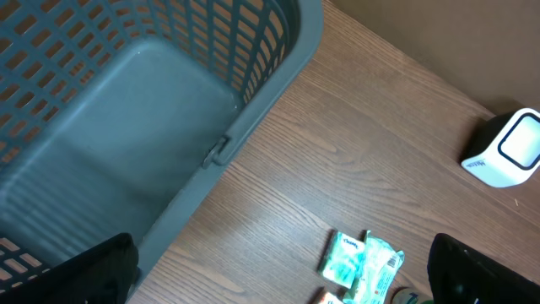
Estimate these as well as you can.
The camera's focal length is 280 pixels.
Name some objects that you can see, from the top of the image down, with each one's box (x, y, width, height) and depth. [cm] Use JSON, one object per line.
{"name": "gray plastic basket", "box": [0, 0, 322, 292], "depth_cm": 43.9}
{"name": "teal plastic packet", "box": [343, 231, 61, 73], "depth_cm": 44.5}
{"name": "teal plastic packet", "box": [319, 231, 45, 58], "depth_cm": 43.3}

